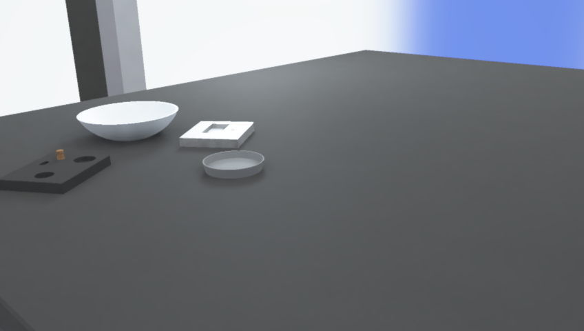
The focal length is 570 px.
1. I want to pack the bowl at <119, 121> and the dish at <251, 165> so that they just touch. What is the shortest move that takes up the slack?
12 cm
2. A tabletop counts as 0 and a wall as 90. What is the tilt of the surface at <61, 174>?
0°
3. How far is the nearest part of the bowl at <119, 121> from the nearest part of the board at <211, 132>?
3 cm
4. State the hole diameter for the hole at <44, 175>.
2 cm
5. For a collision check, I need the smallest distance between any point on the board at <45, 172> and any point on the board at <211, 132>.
10 cm
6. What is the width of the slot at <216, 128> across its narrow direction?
3 cm
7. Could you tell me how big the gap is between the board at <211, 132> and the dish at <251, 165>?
5 cm
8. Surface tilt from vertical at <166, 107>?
32°
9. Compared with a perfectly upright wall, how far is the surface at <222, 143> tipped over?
0°
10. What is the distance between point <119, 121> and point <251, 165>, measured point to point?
28 cm
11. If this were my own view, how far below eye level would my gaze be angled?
19°
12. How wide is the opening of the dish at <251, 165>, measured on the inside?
7 cm
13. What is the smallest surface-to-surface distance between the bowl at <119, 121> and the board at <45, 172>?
6 cm
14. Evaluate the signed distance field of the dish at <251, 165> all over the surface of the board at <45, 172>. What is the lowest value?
12 cm
